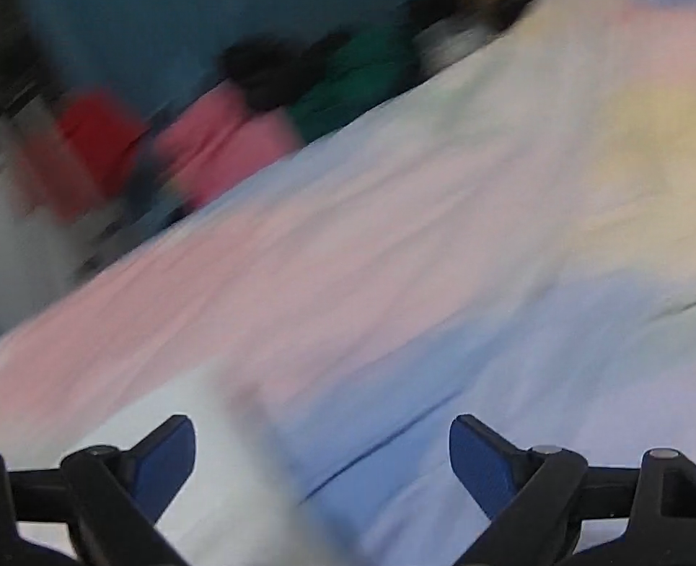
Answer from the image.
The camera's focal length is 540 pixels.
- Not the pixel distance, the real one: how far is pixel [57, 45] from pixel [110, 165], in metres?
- About 0.49 m.
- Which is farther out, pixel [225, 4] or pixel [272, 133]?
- Pixel [225, 4].
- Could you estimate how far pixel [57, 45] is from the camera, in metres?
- About 1.32 m.
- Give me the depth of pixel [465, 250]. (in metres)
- About 0.34 m.
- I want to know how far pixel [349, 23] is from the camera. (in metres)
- About 1.53 m.
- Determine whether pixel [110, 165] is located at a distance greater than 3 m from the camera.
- No.
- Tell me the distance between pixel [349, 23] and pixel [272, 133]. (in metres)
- About 0.60 m.
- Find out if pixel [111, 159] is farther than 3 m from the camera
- No.
